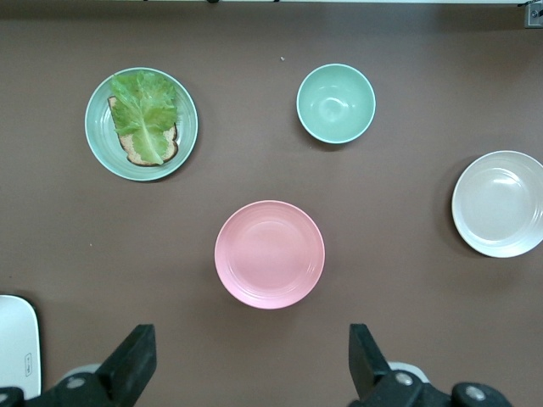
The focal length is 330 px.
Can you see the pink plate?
yes

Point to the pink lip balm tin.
I don't see any pink lip balm tin in this image.

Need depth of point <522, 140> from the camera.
Point <522, 140> sits 24 inches from the camera.

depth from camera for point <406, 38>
Relative to the camera, point <406, 38> sits at a depth of 24 inches.

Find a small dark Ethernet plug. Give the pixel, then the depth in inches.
I can't see the small dark Ethernet plug here.

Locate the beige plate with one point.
<500, 204>

